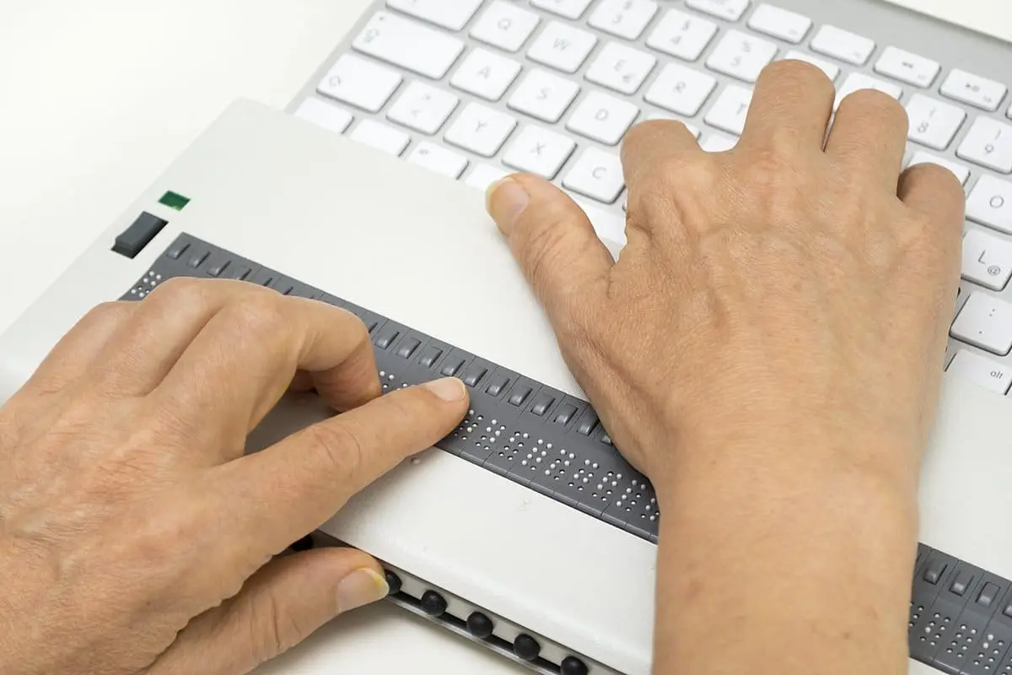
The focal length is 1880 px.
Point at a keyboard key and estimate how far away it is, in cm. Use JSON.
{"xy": [409, 45], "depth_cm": 53.1}
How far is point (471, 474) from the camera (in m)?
0.42
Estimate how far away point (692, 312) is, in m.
0.42
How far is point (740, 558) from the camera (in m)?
0.38
